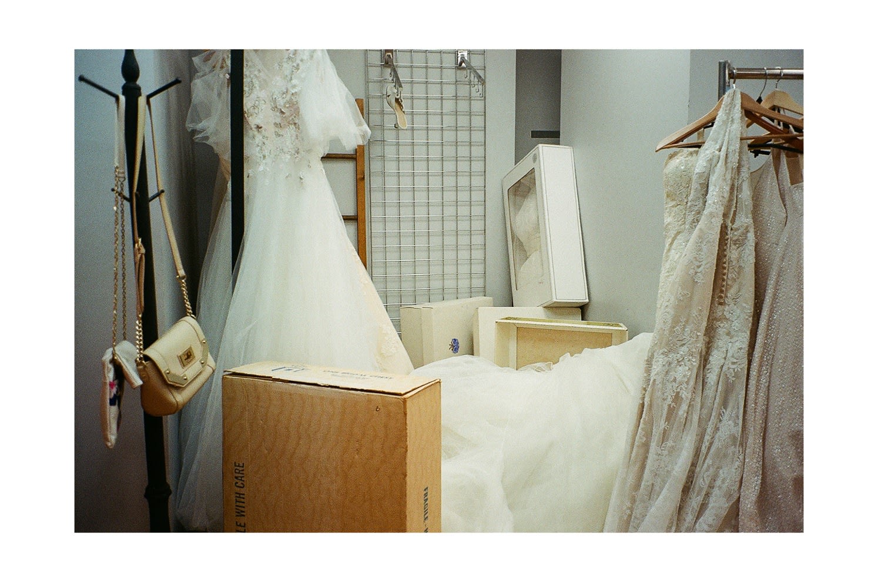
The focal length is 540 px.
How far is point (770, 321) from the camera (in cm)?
134.6
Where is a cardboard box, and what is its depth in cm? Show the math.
Position in the image: (329, 450)
Endpoints: (224, 441), (440, 460)
Span in the image = sqrt((440 - 224)^2 + (460 - 441)^2) = 217 px
Actual span ≈ 53.6 cm
Depth = focal length * actual span / span in the image = 540 * 53.6 / 217 = 133.4 cm
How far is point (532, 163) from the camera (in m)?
2.344
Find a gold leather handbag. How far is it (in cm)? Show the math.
Position in the image: (181, 340)
Endpoints: (141, 97), (176, 411)
Span in the image = sqrt((176 - 141)^2 + (411 - 97)^2) = 316 px
Actual span ≈ 75.8 cm
Depth = focal length * actual span / span in the image = 540 * 75.8 / 316 = 129.5 cm
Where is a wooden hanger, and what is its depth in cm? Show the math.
Position in the image: (753, 115)
Endpoints: (659, 141), (801, 120)
Span in the image = sqrt((801 - 659)^2 + (141 - 120)^2) = 144 px
Actual span ≈ 38.1 cm
Depth = focal length * actual span / span in the image = 540 * 38.1 / 144 = 142.9 cm
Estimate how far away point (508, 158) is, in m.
2.242
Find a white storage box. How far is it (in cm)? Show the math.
Position in the image: (545, 231)
Endpoints: (540, 145), (549, 306)
Span in the image = sqrt((549 - 540)^2 + (306 - 145)^2) = 161 px
Actual span ≈ 73.2 cm
Depth = focal length * actual span / span in the image = 540 * 73.2 / 161 = 245.5 cm
